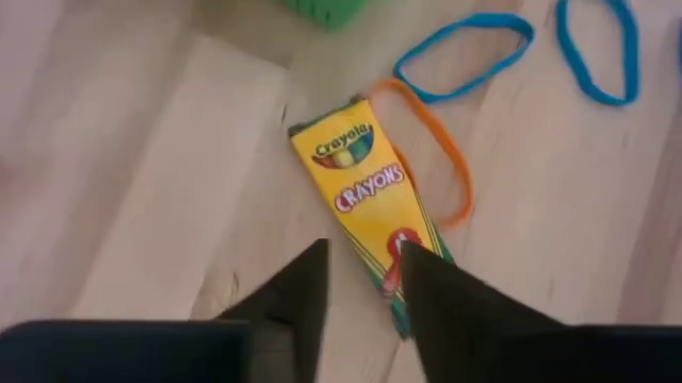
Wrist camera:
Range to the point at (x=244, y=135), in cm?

Maybe 15 centimetres.

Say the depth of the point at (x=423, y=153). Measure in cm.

I'd say 16 centimetres.

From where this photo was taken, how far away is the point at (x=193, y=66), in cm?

Looks like 15 centimetres.

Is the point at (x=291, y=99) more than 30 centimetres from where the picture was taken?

no

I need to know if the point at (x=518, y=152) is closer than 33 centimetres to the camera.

yes

